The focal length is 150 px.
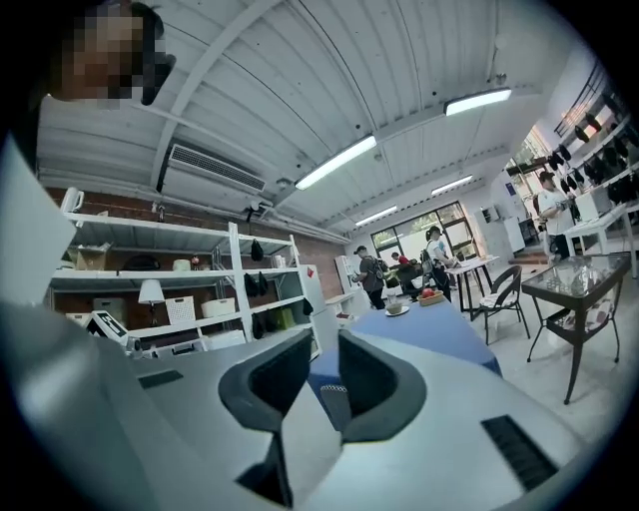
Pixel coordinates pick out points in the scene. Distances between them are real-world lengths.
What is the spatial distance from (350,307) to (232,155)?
3.885m

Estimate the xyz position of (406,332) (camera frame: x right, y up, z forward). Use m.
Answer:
(0.374, -0.336, 0.577)

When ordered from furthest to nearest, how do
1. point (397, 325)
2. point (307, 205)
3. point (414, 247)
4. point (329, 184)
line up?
point (414, 247) → point (307, 205) → point (329, 184) → point (397, 325)

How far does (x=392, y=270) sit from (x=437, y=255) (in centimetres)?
331.5

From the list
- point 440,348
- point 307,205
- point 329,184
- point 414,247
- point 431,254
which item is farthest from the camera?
point 414,247

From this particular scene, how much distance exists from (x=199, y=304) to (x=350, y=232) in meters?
5.303

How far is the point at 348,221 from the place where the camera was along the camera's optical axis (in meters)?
4.693

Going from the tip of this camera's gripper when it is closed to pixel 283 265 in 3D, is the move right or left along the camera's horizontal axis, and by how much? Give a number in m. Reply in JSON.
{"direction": "left", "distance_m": 0.555}

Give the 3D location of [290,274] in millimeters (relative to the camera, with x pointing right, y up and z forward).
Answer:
(-530, -294, 2421)

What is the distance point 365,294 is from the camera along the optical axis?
4622 millimetres

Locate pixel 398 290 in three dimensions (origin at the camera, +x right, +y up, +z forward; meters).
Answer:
(2.686, -1.193, 4.908)

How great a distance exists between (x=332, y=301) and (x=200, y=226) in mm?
2838

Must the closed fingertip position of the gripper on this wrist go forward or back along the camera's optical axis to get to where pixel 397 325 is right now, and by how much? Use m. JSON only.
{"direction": "forward", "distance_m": 0.587}

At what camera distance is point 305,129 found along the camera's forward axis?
1.523 meters

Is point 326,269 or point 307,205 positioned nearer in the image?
point 307,205

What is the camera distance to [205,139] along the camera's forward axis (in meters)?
1.202

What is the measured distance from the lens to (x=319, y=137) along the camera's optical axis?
1.688 metres

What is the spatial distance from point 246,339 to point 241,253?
130.7cm

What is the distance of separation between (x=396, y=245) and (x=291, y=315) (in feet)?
14.529

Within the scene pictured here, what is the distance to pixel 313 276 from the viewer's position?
8.599ft

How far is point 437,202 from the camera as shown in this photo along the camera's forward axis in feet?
14.051

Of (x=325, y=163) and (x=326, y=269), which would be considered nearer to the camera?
(x=325, y=163)

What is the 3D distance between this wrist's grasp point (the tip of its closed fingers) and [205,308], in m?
1.655

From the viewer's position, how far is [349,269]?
4954 mm

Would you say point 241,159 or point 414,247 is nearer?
point 241,159

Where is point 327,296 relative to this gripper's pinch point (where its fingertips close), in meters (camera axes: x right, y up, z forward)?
(0.153, -1.004, 3.804)

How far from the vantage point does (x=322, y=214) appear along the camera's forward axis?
12.877ft
